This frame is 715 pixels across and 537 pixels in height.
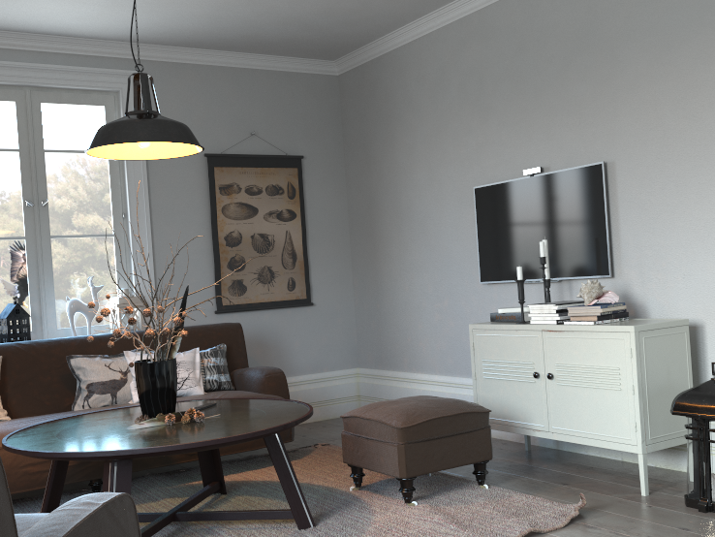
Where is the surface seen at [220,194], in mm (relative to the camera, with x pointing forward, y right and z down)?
(6147, -975, -527)

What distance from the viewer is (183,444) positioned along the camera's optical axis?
3.13 m

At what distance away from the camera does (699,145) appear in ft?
13.2

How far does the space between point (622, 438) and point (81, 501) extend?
8.41ft

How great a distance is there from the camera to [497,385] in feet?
14.9

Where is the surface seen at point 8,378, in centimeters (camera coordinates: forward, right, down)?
(479, -193, 61)

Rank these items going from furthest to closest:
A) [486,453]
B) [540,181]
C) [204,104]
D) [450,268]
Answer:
[204,104]
[450,268]
[540,181]
[486,453]

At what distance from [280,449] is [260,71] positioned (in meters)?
3.57

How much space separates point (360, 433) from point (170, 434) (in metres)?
1.01

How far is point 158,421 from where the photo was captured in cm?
364

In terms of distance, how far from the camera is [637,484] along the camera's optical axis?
156 inches

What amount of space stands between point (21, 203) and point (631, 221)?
3.73 meters

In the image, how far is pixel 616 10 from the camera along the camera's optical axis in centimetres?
441

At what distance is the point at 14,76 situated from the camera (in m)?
5.48

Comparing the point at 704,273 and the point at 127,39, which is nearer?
the point at 704,273

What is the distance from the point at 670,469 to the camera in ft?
13.8

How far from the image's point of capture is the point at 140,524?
3.86m

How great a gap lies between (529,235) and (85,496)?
11.1ft

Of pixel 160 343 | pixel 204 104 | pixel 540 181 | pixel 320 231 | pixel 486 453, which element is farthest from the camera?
pixel 320 231

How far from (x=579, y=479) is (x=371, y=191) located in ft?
9.76

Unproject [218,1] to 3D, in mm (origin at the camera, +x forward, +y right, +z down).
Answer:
(5115, -819, -1574)

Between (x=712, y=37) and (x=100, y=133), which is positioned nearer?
(x=100, y=133)
